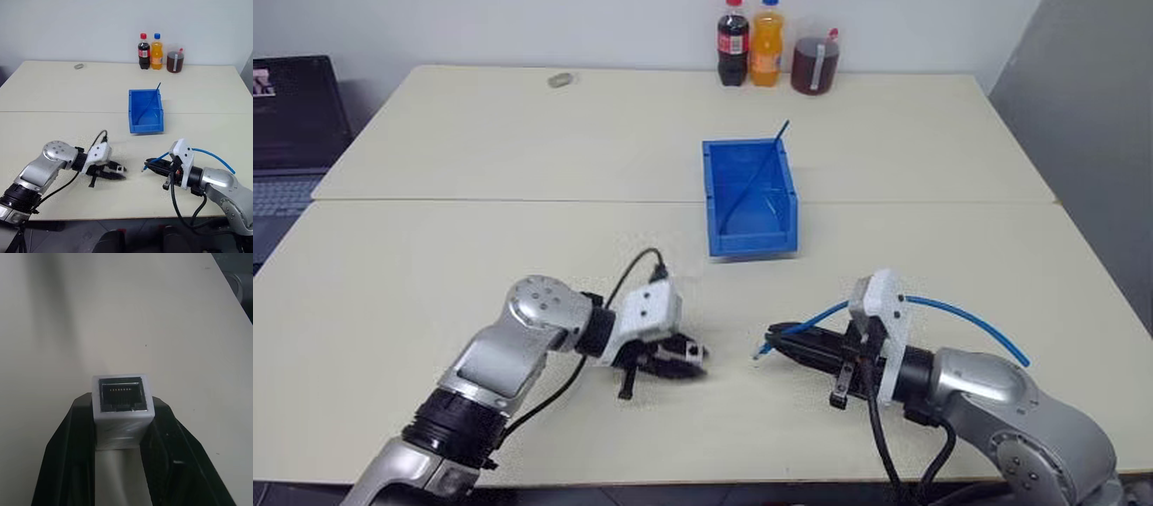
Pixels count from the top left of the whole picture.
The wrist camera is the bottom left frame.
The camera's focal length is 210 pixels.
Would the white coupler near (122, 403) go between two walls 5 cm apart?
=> Yes.
